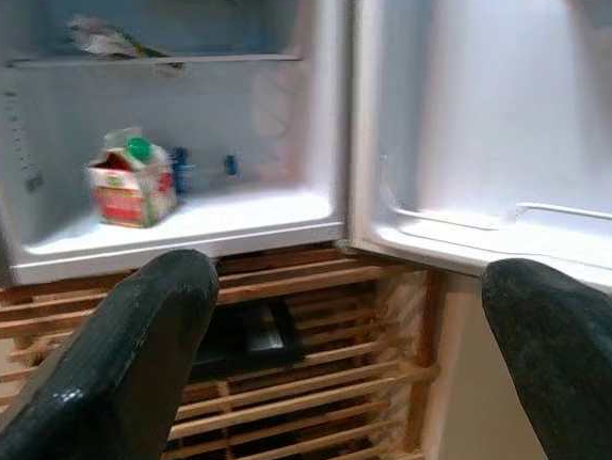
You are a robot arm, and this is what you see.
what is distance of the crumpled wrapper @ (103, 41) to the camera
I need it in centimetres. It's about 47.1 centimetres away.
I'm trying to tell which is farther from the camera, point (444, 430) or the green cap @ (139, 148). Point (444, 430), by depth.
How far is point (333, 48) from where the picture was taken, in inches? The depth is 19.6 inches.
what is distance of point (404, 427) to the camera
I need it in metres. 0.759 metres or so.
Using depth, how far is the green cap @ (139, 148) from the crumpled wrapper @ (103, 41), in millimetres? That's roughly 119 millimetres.
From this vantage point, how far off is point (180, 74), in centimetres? 59.2 centimetres, roughly.
